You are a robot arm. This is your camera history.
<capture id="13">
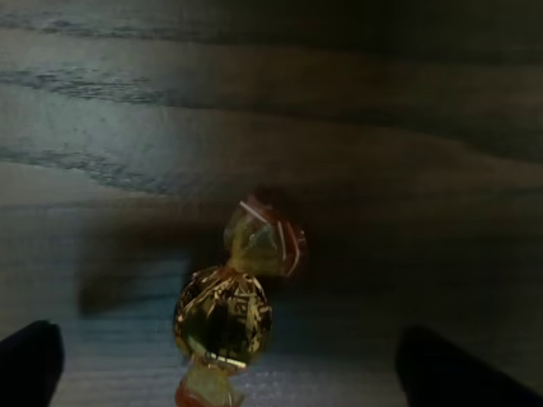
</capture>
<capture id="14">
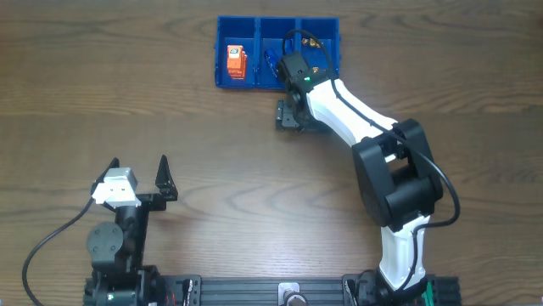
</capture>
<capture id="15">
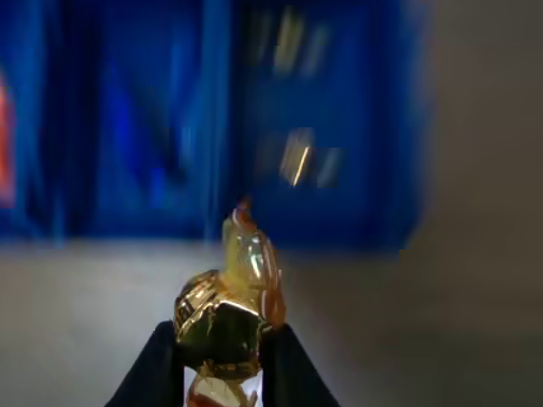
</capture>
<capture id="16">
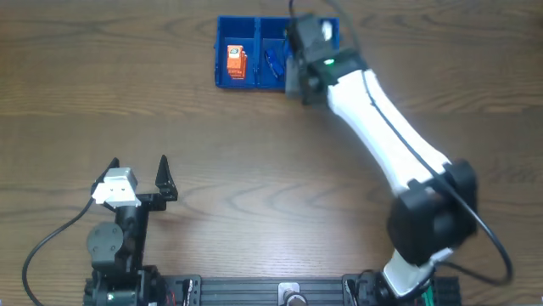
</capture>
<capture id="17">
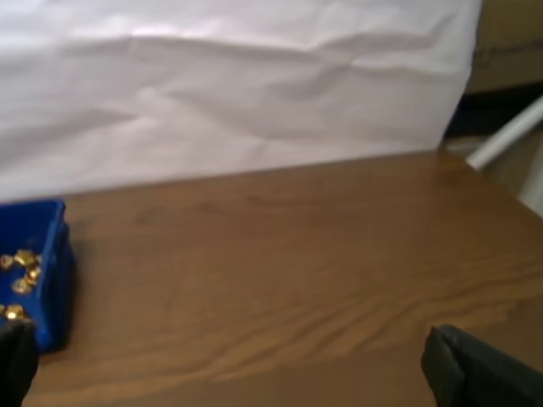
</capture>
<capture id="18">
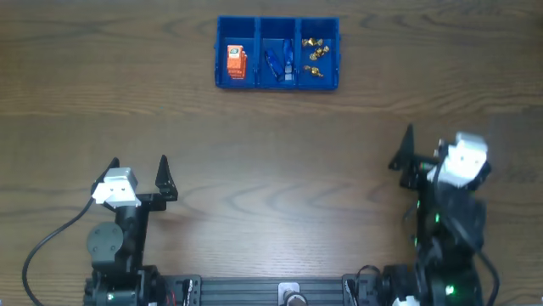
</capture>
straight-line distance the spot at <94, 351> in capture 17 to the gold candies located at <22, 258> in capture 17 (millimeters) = 165
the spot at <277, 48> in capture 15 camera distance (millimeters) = 274
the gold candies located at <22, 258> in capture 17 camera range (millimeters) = 473
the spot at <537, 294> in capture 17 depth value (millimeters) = 499
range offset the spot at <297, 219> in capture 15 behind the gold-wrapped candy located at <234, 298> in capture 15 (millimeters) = 169
